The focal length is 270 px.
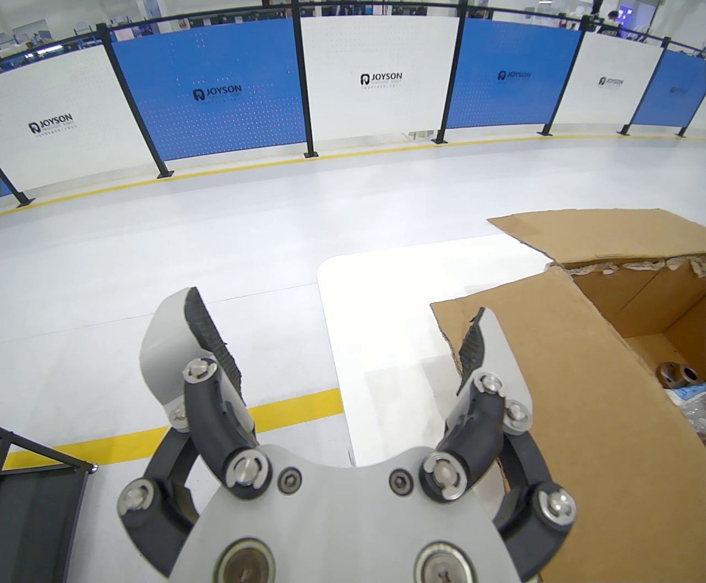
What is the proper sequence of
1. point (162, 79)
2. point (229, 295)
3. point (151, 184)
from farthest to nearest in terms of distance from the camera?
point (151, 184)
point (162, 79)
point (229, 295)

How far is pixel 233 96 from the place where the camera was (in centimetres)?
218.3

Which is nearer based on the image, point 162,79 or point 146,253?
point 146,253

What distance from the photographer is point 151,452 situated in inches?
34.61

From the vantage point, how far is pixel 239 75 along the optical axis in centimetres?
209.3

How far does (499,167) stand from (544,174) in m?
0.395

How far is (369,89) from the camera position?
7.795 ft

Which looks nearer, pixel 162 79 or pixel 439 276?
pixel 439 276

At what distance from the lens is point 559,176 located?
90.47 inches

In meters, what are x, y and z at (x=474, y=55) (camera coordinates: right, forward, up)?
(1.254, 2.338, 2.282)

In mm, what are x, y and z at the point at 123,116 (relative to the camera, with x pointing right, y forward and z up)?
(-1839, 2068, 1520)

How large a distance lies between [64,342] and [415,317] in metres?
1.649

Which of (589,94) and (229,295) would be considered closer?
(229,295)

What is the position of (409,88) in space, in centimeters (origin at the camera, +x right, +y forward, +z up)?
(64.5, 243.7, 198.6)

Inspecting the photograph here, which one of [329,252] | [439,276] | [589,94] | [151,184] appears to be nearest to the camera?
[439,276]

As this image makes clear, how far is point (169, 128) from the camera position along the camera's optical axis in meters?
2.213

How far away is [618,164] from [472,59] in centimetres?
190.0

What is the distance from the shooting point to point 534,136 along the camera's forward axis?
3.009 meters

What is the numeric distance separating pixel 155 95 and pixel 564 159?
3864mm

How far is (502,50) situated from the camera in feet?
7.729

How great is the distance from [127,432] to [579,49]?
487.8 cm

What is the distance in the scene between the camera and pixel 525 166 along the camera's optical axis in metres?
2.434

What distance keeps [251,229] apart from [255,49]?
1.530 meters
